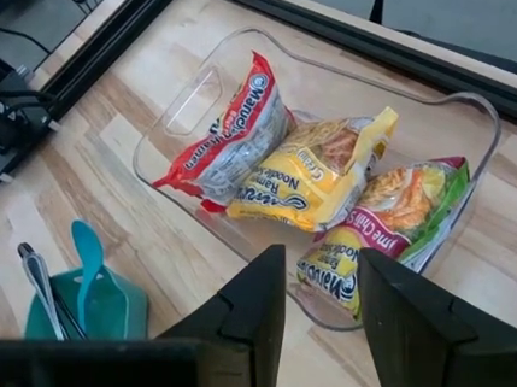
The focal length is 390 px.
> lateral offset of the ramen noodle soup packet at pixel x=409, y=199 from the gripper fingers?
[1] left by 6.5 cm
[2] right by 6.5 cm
[2] right by 6.5 cm
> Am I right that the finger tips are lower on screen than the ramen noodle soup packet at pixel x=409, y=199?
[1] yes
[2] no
[1] yes
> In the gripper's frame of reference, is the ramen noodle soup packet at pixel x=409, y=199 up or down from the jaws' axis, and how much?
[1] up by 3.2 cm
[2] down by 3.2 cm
[2] down by 3.2 cm
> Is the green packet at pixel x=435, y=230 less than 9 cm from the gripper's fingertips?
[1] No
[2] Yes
[1] No
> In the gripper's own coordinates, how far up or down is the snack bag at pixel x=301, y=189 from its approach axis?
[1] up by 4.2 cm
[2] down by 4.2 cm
[2] down by 4.2 cm
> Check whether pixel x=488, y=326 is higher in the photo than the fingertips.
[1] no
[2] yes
[1] no
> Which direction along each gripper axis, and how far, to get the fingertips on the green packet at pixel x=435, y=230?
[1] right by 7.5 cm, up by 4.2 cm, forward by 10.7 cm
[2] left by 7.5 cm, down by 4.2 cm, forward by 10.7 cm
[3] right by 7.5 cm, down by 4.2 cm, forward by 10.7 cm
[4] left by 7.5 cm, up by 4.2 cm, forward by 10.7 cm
[3] right by 7.5 cm, down by 4.2 cm, forward by 10.7 cm
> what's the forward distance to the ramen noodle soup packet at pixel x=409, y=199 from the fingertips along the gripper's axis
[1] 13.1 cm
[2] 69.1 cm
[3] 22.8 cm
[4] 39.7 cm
[1] 13.1 cm
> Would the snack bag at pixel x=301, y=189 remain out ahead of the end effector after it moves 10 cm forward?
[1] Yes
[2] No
[1] Yes
